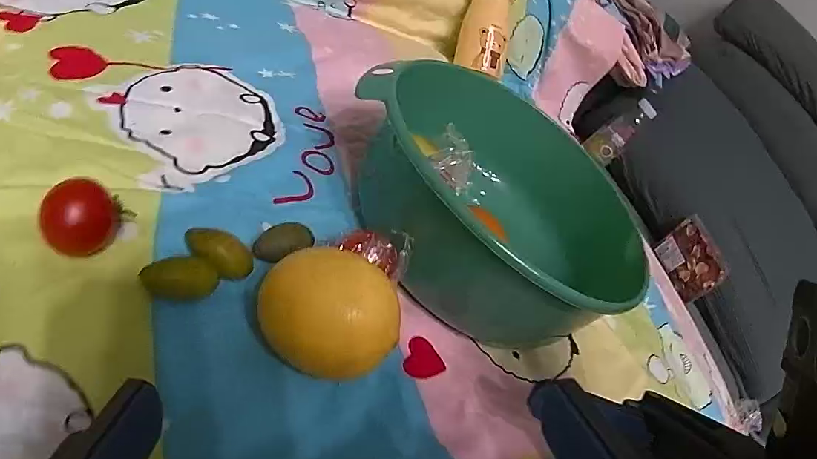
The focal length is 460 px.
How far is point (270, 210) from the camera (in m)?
0.24
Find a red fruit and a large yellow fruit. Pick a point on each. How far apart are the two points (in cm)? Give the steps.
Red fruit: pixel (77, 215), depth: about 15.3 cm
Large yellow fruit: pixel (328, 308), depth: about 16.5 cm
Gap in the image plane: about 10.5 cm
Depth gap = 16.5 - 15.3 = 1.2 cm
Straight-line distance = sqrt(gap in the image plane^2 + depth gap^2) = sqrt(10.5^2 + 1.2^2) = 10.6 cm
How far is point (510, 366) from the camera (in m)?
0.25
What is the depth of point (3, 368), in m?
0.12
